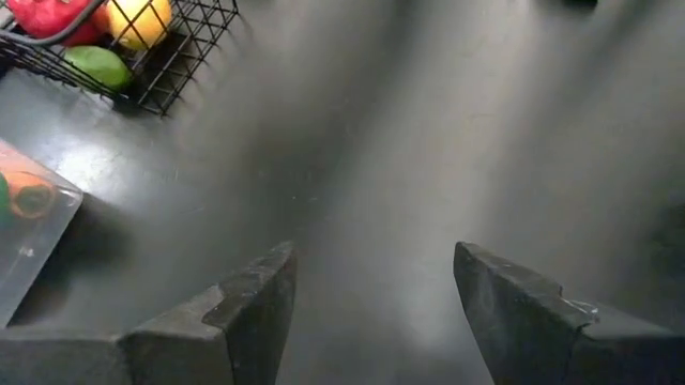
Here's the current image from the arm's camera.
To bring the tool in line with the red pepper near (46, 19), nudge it left.
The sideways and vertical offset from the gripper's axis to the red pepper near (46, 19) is 27.5 centimetres to the left and 9.8 centimetres up.
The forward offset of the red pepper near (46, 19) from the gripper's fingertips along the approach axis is 24.1 centimetres.
